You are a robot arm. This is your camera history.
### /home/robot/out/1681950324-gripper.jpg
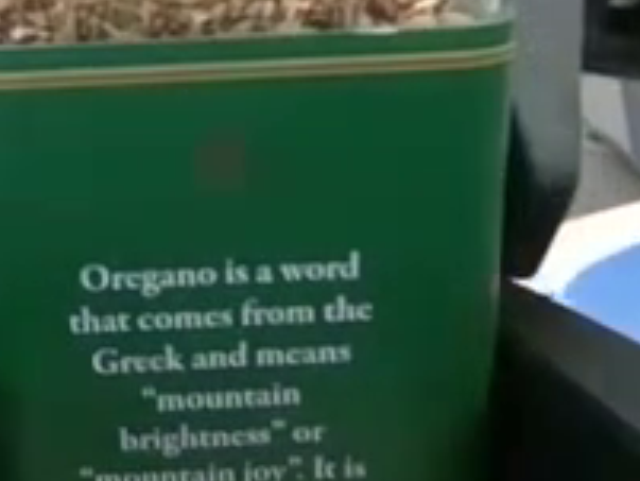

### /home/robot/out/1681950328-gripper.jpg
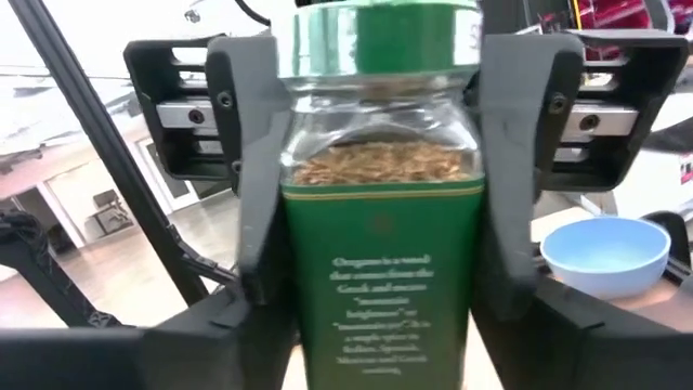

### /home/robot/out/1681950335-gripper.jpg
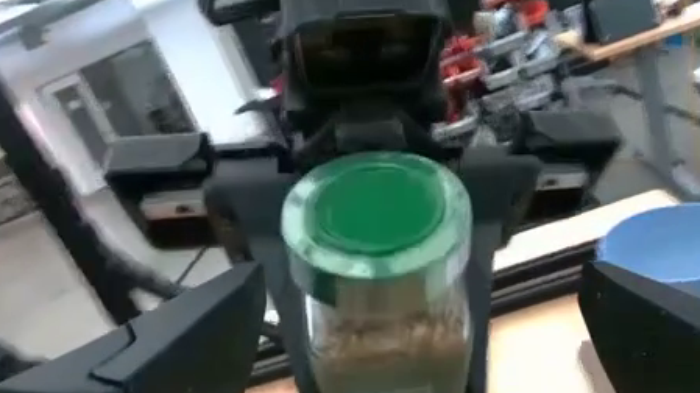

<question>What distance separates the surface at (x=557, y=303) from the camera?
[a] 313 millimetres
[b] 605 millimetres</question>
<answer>[b]</answer>
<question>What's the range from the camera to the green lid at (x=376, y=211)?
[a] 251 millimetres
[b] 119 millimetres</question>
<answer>[b]</answer>
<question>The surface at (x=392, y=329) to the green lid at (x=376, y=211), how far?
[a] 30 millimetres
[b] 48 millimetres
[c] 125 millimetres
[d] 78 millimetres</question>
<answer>[a]</answer>
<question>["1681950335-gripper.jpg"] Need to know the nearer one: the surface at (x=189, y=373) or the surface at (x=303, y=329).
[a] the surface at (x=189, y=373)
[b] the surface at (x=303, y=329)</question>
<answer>[a]</answer>
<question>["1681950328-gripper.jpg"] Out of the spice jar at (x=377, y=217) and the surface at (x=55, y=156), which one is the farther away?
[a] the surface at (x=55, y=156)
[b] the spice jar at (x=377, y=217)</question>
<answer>[a]</answer>
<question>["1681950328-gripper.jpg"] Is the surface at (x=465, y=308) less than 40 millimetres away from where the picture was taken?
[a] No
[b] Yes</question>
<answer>[a]</answer>
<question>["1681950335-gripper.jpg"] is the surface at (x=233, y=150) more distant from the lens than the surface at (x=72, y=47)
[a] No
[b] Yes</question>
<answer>[a]</answer>
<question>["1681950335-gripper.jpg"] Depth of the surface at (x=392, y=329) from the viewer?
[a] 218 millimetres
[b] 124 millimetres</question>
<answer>[b]</answer>
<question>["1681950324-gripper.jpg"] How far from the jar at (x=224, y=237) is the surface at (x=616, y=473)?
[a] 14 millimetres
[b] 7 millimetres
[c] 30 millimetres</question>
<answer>[c]</answer>
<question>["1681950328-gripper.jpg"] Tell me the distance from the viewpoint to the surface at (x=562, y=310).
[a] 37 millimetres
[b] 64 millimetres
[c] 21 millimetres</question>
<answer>[b]</answer>
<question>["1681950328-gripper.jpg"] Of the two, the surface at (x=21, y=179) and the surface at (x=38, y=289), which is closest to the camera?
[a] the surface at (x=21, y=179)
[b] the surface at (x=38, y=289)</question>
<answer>[b]</answer>
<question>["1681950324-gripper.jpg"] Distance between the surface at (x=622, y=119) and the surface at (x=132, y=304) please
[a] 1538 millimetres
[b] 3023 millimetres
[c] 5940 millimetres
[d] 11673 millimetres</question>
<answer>[b]</answer>
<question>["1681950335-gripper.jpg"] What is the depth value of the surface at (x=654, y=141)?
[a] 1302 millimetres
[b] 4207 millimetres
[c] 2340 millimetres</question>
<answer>[c]</answer>
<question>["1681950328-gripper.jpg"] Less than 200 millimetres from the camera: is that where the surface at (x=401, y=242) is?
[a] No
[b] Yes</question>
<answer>[b]</answer>
